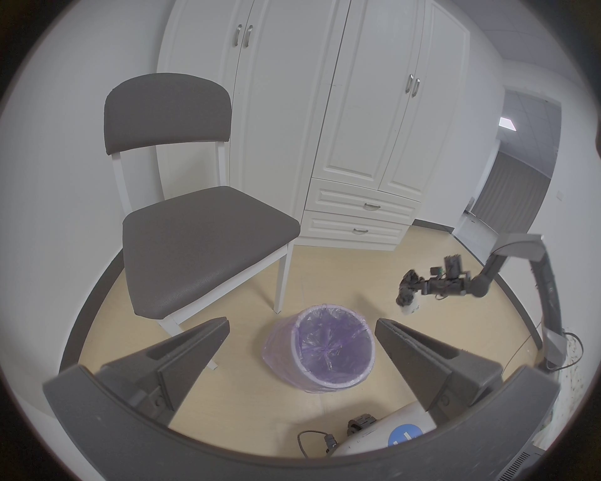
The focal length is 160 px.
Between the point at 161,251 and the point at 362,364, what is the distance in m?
0.52

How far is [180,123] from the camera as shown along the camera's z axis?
12.77 inches

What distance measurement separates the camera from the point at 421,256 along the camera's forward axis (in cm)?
122.7

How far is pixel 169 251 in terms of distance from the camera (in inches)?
9.89

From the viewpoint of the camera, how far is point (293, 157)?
2.320 feet

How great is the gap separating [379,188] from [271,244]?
788 mm

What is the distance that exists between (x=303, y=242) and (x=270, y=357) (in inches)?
29.16

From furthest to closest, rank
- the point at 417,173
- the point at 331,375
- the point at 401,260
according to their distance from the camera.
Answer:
the point at 401,260
the point at 417,173
the point at 331,375

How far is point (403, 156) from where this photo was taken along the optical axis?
0.73 metres

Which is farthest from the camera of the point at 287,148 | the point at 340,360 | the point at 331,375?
the point at 287,148

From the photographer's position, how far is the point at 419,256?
4.029 ft

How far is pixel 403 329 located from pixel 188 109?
1.997 ft

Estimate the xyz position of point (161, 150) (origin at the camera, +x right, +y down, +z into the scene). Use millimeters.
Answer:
(-661, -437, 563)

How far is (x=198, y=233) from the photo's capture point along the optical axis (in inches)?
12.09

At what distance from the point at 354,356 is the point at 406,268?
36.45 inches

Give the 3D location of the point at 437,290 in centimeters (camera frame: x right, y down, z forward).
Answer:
(45.2, 16.0, 42.0)

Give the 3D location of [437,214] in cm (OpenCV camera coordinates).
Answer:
(177.9, -35.6, 168.1)

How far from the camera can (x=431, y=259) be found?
48.18 inches

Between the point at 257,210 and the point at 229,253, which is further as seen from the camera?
the point at 257,210

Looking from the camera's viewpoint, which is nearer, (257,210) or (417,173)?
(257,210)

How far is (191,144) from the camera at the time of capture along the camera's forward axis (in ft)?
1.93

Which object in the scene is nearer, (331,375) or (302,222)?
(331,375)

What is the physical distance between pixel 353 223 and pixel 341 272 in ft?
1.03
